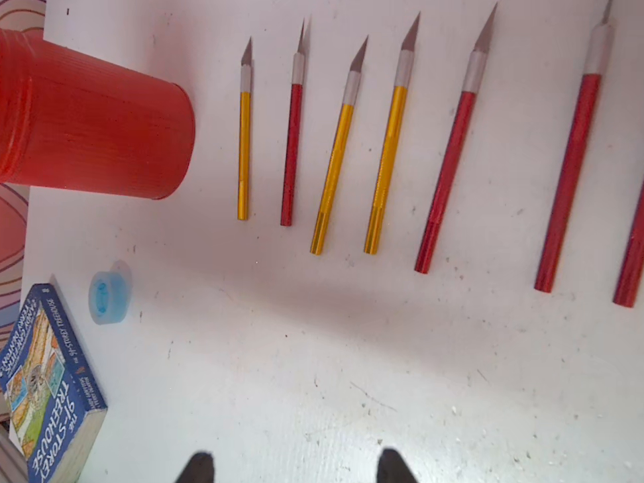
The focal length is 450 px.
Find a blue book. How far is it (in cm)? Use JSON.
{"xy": [42, 370], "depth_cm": 52.2}
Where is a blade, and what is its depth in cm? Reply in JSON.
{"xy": [484, 36], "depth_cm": 23.8}
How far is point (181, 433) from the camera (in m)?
0.389
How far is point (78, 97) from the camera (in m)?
0.323
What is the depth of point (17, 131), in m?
0.298
